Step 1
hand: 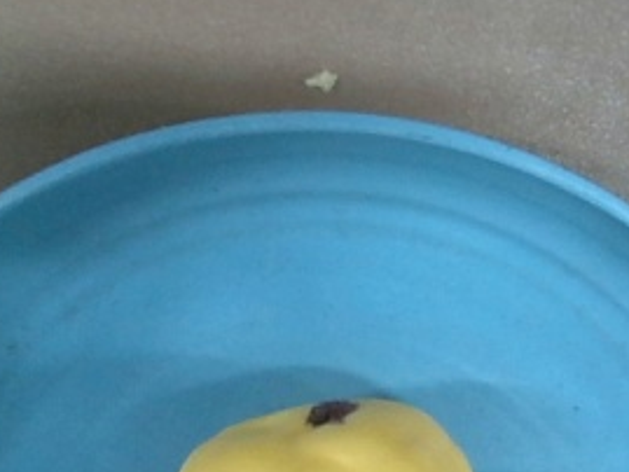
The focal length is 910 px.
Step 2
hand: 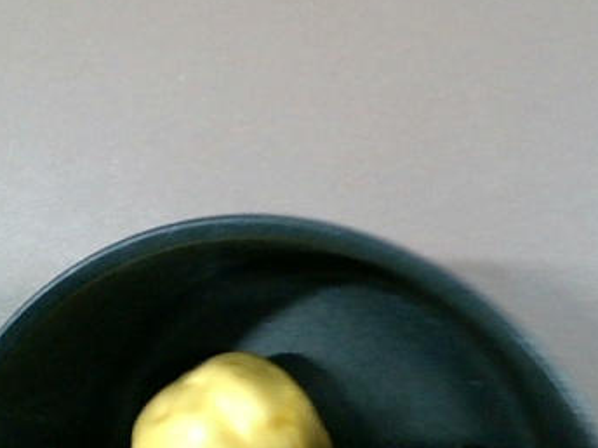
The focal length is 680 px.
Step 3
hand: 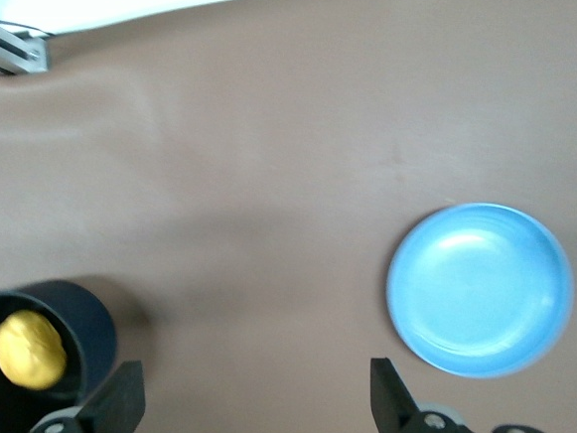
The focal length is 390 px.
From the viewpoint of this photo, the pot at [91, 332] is 421 mm away.
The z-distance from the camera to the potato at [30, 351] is 429 mm.
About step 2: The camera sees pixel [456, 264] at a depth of 227 mm.
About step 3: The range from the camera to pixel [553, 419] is 452 mm.
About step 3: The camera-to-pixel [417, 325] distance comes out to 445 mm.
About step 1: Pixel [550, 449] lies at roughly 164 mm from the camera.
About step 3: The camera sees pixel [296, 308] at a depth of 463 mm.
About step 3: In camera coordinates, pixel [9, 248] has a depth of 478 mm.
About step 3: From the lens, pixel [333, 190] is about 455 mm away.
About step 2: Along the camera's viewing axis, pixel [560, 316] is 218 mm out.
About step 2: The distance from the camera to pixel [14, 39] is 274 mm.
